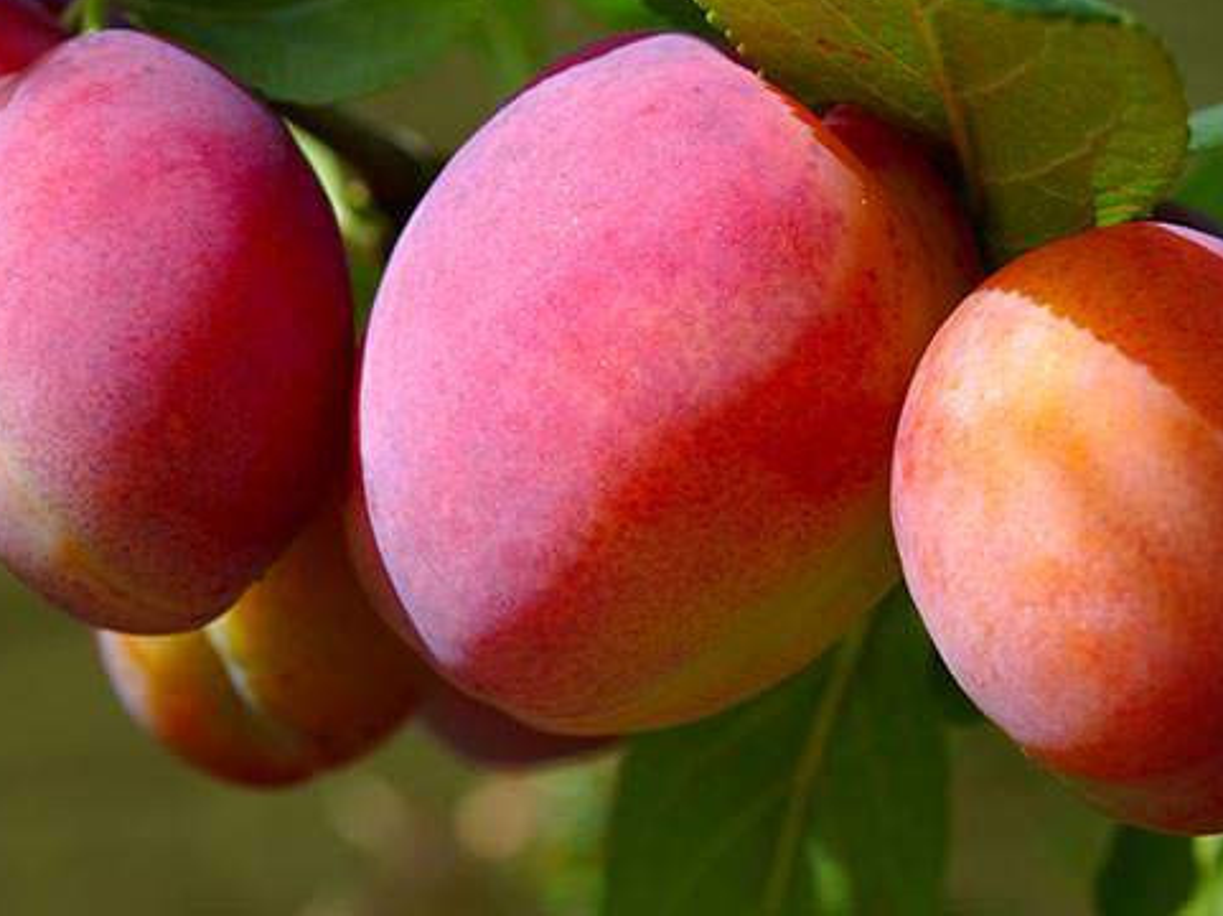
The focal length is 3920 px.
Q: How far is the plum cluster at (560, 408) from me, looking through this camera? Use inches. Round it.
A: About 10 in.
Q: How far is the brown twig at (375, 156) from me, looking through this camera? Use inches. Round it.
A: About 13 in.
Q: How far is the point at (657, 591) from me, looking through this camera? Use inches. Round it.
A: About 10 in.
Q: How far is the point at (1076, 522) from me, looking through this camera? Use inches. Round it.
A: About 10 in.
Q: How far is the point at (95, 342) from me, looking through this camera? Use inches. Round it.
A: About 11 in.
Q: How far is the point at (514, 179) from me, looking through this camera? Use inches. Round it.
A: About 10 in.
